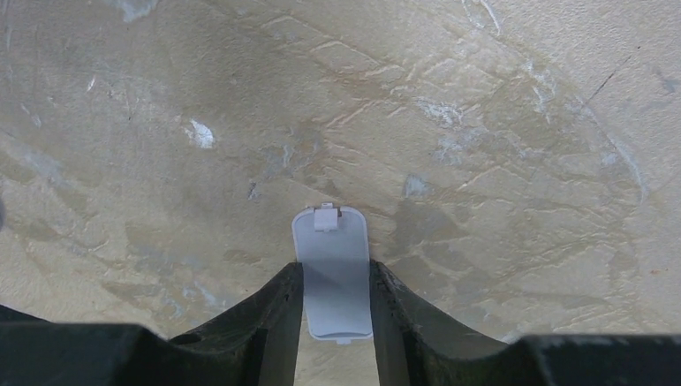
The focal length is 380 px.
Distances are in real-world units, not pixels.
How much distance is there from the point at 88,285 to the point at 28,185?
0.150 ft

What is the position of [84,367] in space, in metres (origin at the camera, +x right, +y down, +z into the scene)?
(-0.021, 0.015, 0.031)

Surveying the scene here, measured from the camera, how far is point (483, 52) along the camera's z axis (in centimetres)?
12.2

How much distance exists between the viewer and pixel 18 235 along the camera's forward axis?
14.7 centimetres

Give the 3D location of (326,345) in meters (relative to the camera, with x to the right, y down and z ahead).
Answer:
(-0.006, 0.067, 0.166)

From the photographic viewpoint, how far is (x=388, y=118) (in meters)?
0.130

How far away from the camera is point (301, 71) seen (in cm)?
12.4

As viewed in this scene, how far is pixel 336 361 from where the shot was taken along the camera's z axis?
0.170 m

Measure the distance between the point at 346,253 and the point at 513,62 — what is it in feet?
0.286

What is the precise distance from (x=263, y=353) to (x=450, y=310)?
11.1cm

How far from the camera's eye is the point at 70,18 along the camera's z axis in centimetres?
11.9

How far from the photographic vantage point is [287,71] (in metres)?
0.124

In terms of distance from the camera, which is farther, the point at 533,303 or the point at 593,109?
the point at 533,303

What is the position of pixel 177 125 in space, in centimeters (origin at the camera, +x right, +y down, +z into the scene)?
(-5.6, -2.3, 13.1)

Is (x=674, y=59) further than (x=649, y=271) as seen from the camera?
No

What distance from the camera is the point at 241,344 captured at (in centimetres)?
6.6

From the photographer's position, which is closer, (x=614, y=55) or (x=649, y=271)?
(x=614, y=55)

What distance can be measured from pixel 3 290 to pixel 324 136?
150 millimetres

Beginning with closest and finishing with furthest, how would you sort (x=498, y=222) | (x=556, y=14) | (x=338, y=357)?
1. (x=556, y=14)
2. (x=498, y=222)
3. (x=338, y=357)

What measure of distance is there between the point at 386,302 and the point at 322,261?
0.051 m

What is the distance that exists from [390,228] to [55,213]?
128 mm

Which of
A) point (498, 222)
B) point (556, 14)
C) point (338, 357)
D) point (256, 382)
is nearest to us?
point (256, 382)

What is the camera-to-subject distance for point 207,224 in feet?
0.475
